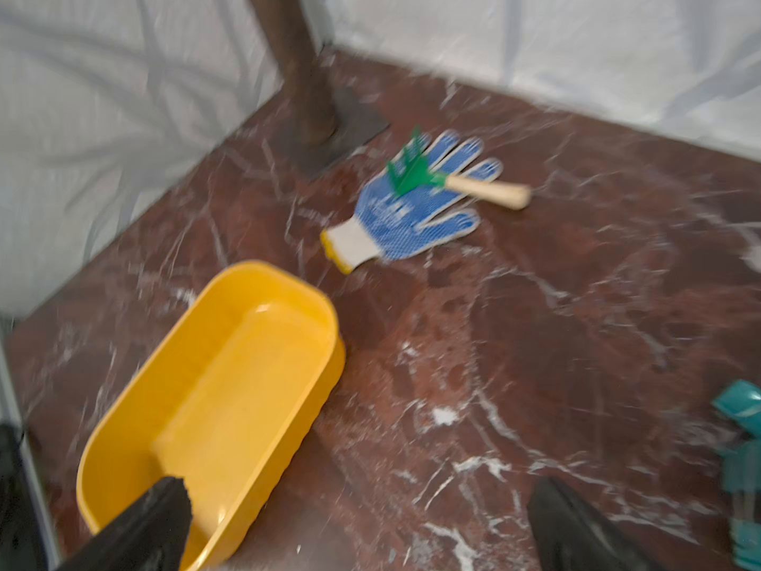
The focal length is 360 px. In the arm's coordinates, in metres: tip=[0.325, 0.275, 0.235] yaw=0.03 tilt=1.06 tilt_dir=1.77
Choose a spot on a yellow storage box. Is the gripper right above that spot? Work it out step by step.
Yellow storage box: pixel (211, 418)
Going straight down, the gripper lands at: (439, 518)
Offset right in the image: about -0.228 m
Offset up in the image: about 0.083 m
Image right, in the arm's axes = (cos(yaw), sin(yaw)) = (cos(0.03), sin(0.03)) = (1.000, 0.030)
Image up, in the arm's axes = (-sin(yaw), cos(yaw)) = (-0.030, 1.000)
Move = offset right * image right + offset up * image up = -0.228 * (1.000, 0.030) + 0.083 * (-0.030, 1.000) = (-0.230, 0.076) m
New position = tip + move = (0.325, 0.275) + (-0.230, 0.076) = (0.095, 0.351) m
Distance to move = sqrt((-0.230)^2 + 0.076^2) = 0.242 m
Lined up (within 0.02 m)? 0.242 >= 0.02, so no
